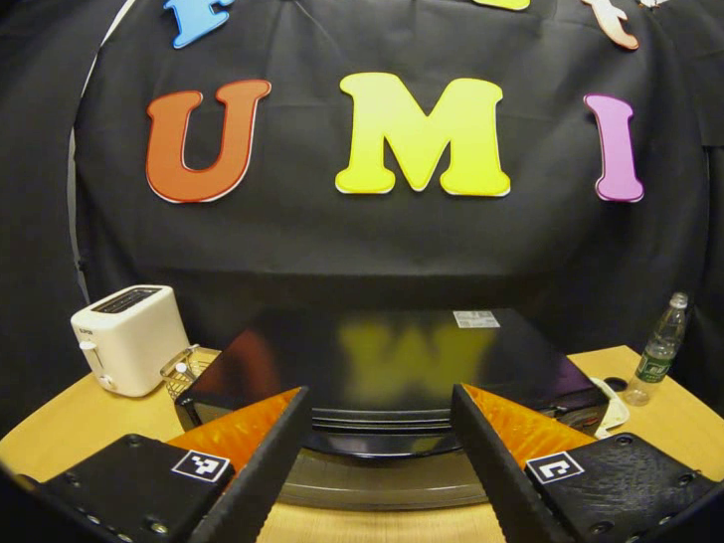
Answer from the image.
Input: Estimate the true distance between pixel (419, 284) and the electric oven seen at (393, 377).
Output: Roughly 0.334 m
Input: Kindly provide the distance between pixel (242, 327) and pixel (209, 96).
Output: Roughly 0.525 m
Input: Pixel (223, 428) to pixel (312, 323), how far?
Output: Roughly 0.218 m
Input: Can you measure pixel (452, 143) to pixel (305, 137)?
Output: Roughly 0.256 m
